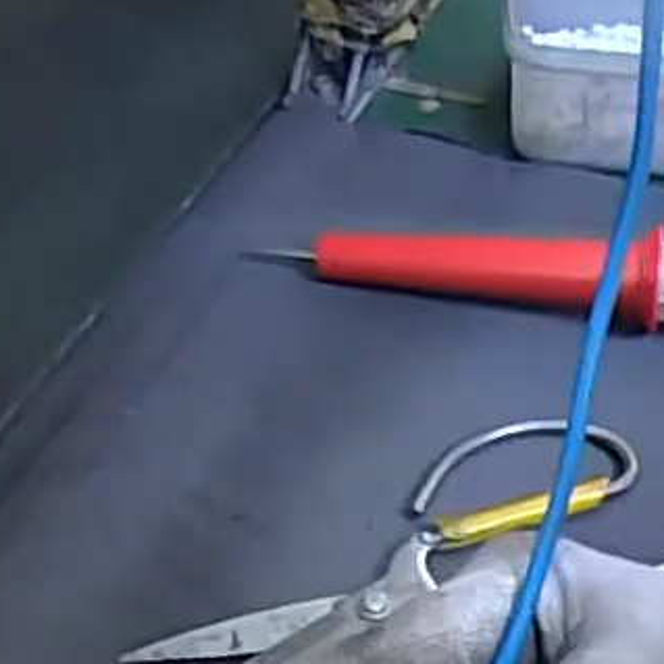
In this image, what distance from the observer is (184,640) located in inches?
15.93

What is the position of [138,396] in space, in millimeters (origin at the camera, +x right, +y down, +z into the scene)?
(-78, 26, 501)

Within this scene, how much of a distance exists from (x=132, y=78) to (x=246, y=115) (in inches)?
3.31

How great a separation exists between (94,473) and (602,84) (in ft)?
0.99

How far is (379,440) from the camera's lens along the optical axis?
0.48 m

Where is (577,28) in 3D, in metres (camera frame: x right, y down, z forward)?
(0.142, -0.175, 0.724)

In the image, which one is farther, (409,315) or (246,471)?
(409,315)

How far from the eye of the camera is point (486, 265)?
0.53m

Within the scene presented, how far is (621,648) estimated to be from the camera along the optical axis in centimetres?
23.6

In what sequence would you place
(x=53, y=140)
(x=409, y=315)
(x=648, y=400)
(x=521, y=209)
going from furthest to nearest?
(x=53, y=140) > (x=521, y=209) > (x=409, y=315) > (x=648, y=400)

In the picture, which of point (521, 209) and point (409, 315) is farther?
point (521, 209)

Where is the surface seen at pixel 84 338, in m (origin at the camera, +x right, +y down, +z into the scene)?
(-0.105, 0.003, 0.529)

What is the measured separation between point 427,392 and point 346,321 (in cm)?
5.8

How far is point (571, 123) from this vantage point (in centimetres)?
60.8

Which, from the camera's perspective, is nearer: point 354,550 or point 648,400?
point 354,550

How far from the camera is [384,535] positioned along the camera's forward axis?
0.44 meters

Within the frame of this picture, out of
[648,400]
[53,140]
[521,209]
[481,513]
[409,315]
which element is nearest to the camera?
[481,513]

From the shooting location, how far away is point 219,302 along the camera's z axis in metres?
0.54

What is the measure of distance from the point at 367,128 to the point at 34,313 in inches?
8.32

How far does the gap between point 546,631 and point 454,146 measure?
1.393 feet

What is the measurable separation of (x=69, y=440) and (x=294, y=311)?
0.12 m

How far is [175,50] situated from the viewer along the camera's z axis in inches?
30.71

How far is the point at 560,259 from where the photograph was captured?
0.53 m
